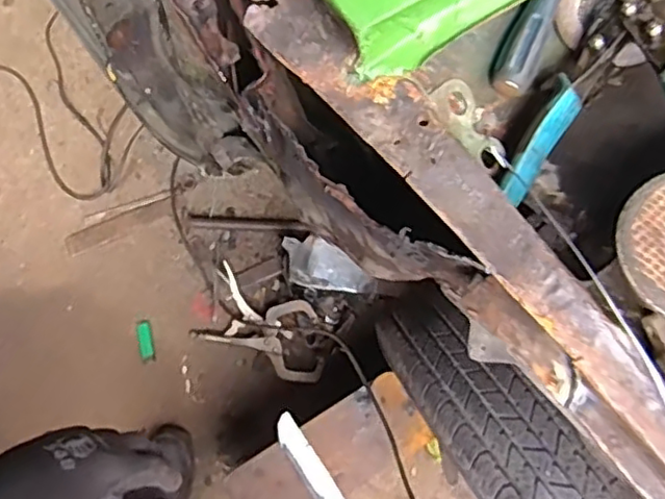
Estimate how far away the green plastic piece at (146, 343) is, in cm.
128.4
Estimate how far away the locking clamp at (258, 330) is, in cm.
126.3
